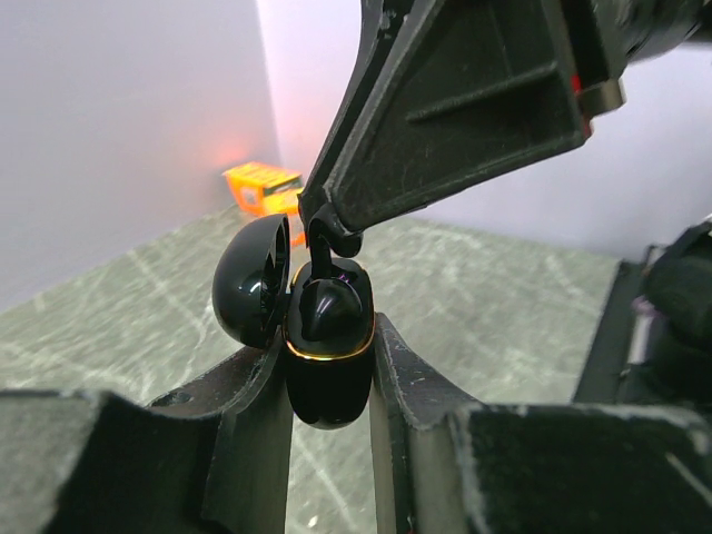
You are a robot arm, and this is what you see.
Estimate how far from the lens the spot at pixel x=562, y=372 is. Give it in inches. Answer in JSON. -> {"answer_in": 17}
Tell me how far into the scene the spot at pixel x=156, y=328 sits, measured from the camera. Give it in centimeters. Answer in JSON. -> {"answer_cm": 55}
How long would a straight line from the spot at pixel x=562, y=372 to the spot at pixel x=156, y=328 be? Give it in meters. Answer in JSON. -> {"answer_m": 0.47}
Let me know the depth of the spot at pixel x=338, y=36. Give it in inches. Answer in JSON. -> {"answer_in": 29}
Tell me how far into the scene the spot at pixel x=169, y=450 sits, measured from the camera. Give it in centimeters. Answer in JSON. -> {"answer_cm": 5}
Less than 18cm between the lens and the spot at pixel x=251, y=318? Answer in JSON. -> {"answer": true}
